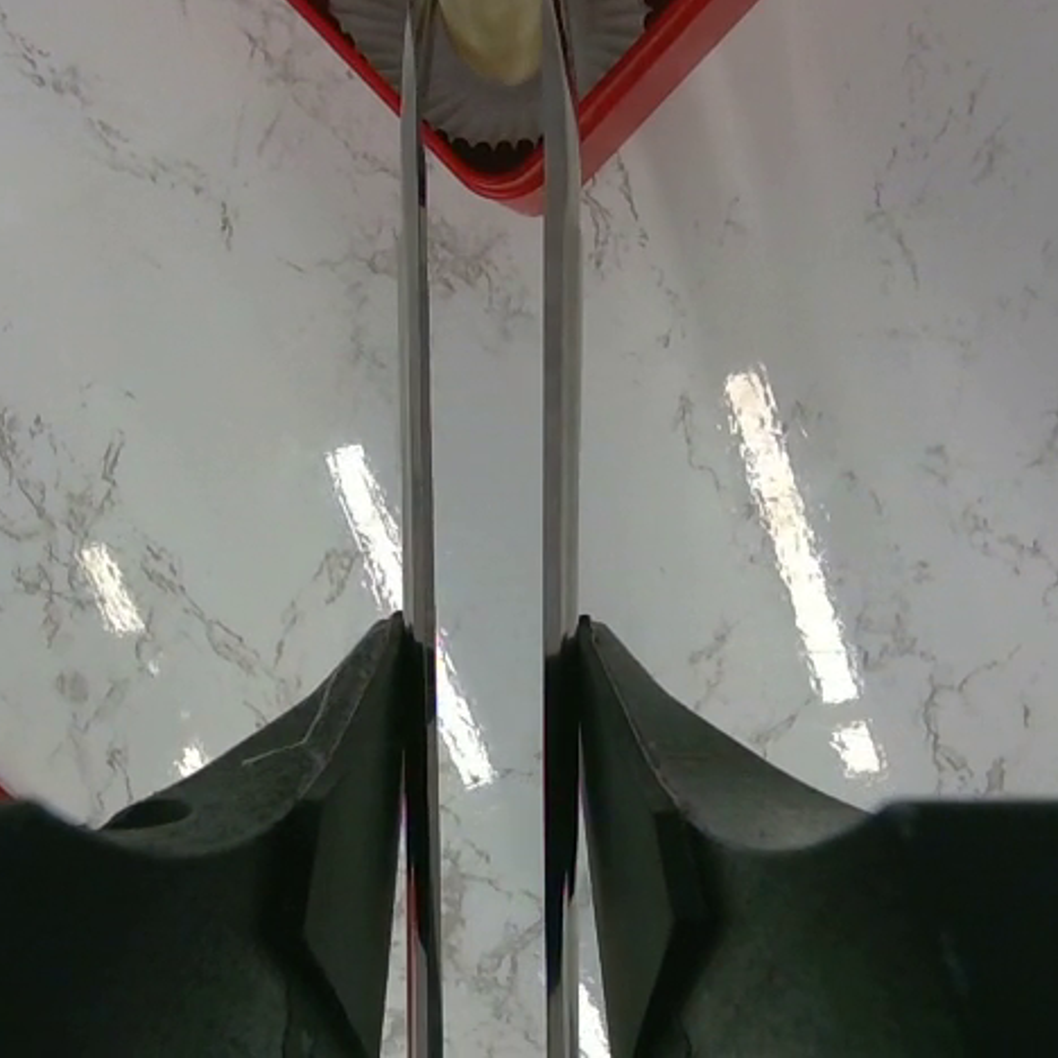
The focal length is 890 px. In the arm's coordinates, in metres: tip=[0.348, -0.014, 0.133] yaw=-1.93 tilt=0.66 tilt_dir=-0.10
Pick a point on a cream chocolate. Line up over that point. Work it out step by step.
Cream chocolate: at (489, 19)
Spot straight below the gripper: (571, 496)
Offset right in the picture ~ -0.006 m
Offset up in the picture ~ 0.105 m
Picture right, in the arm's axes = (cos(yaw), sin(yaw)) = (cos(-1.93), sin(-1.93)) = (-0.352, -0.936)
Picture up, in the arm's axes = (-sin(yaw), cos(yaw)) = (0.936, -0.352)
Move = offset right * picture right + offset up * picture up = -0.006 * (-0.352, -0.936) + 0.105 * (0.936, -0.352) = (0.100, -0.031) m
New position = tip + move = (0.348, -0.014) + (0.100, -0.031) = (0.448, -0.045) m
Length of the move = sqrt(0.100**2 + (-0.031)**2) = 0.105 m
Lined up to begin with (within 0.02 m)? 0.105 >= 0.02, so no
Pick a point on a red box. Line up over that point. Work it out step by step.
Red box: at (688, 41)
Spot straight below the gripper: (571, 496)
Offset right in the picture ~ 0.029 m
Offset up in the picture ~ 0.112 m
Picture right, in the arm's axes = (cos(yaw), sin(yaw)) = (cos(-1.93), sin(-1.93)) = (-0.352, -0.936)
Picture up, in the arm's axes = (-sin(yaw), cos(yaw)) = (0.936, -0.352)
Move = offset right * picture right + offset up * picture up = 0.029 * (-0.352, -0.936) + 0.112 * (0.936, -0.352) = (0.095, -0.067) m
New position = tip + move = (0.348, -0.014) + (0.095, -0.067) = (0.443, -0.081) m
Length of the move = sqrt(0.095**2 + (-0.067)**2) = 0.116 m
Lined up to begin with (within 0.02 m)? 0.116 >= 0.02, so no
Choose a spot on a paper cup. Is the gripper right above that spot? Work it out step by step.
Paper cup: at (611, 5)
Spot straight below the gripper: (571, 496)
Offset right in the picture ~ 0.012 m
Offset up in the picture ~ 0.123 m
Picture right, in the arm's axes = (cos(yaw), sin(yaw)) = (cos(-1.93), sin(-1.93)) = (-0.352, -0.936)
Picture up, in the arm's axes = (-sin(yaw), cos(yaw)) = (0.936, -0.352)
Move = offset right * picture right + offset up * picture up = 0.012 * (-0.352, -0.936) + 0.123 * (0.936, -0.352) = (0.111, -0.055) m
New position = tip + move = (0.348, -0.014) + (0.111, -0.055) = (0.459, -0.069) m
Length of the move = sqrt(0.111**2 + (-0.055)**2) = 0.124 m
Lined up (within 0.02 m)? 0.124 >= 0.02, so no
